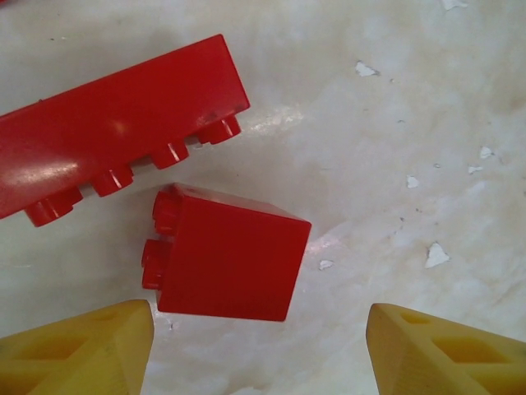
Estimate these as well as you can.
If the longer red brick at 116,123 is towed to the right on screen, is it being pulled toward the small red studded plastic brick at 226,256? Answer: Yes
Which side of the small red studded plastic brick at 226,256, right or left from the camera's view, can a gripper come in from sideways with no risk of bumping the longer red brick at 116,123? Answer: Right
